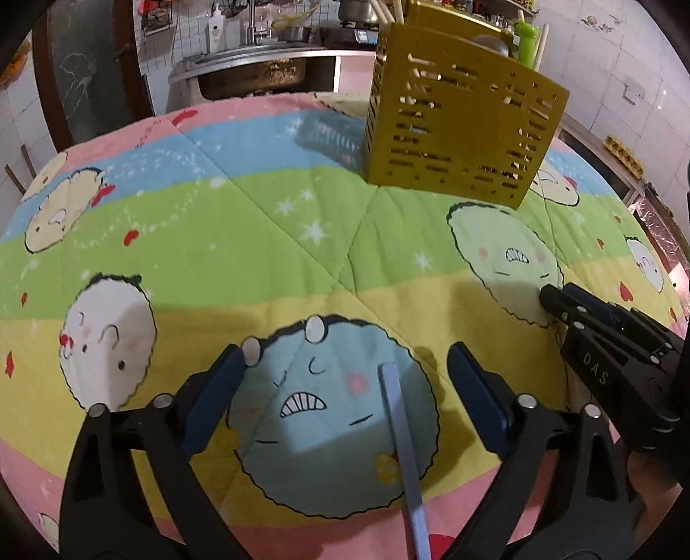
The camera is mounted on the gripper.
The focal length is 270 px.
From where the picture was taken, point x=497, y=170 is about 7.3 inches away.
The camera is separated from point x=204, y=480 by 3.1 inches.
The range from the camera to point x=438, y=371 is 4.7 inches.
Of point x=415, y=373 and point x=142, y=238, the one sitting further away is point x=142, y=238.
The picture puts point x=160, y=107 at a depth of 37.2 inches.
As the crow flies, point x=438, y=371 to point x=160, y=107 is 63.5 inches.
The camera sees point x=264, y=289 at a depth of 5.5 inches.
